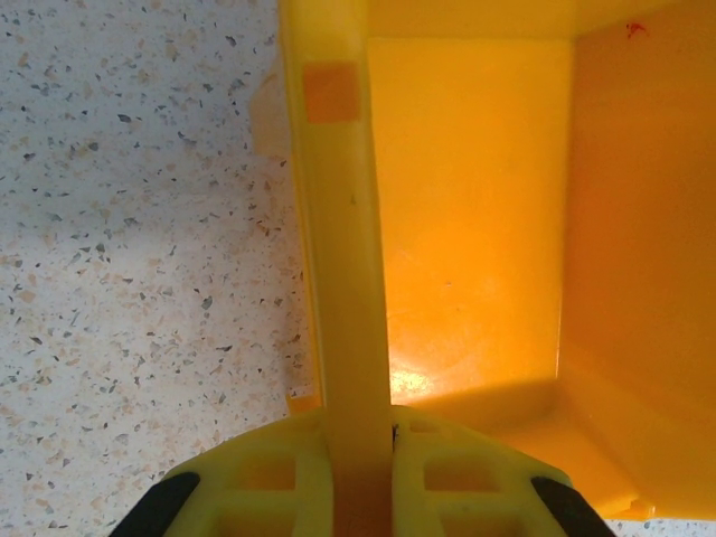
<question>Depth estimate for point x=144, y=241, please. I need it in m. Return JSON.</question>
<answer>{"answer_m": 0.141}</answer>
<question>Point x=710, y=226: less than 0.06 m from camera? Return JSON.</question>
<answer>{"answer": false}</answer>
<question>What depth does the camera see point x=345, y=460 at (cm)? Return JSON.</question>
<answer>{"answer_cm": 6.4}</answer>
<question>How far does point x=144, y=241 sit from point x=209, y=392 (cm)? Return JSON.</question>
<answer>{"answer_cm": 5.5}</answer>
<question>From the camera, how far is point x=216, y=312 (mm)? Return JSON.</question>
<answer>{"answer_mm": 147}</answer>
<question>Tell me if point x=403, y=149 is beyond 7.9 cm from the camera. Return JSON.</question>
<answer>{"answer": true}</answer>
